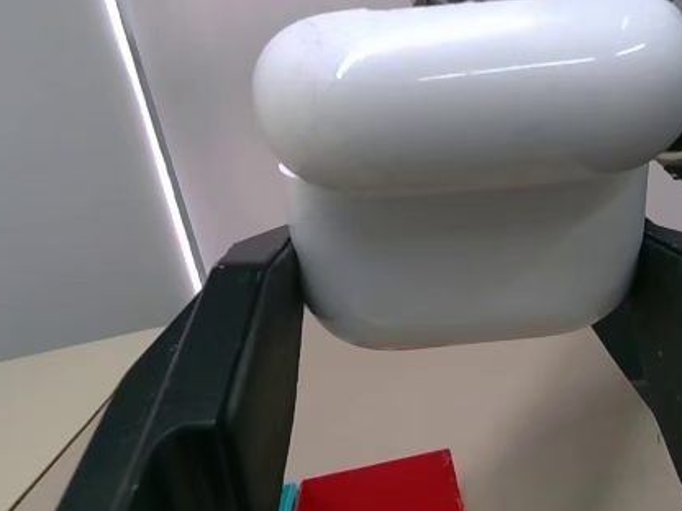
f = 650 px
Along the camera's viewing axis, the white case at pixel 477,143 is 6.8 centimetres out.
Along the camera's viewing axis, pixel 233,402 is 6.3 centimetres out.
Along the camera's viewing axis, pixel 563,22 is 6.7 centimetres out.
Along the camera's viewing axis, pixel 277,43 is 7.3 centimetres out.
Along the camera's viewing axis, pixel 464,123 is 6.7 centimetres out.
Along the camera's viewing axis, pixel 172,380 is 6.6 centimetres out.
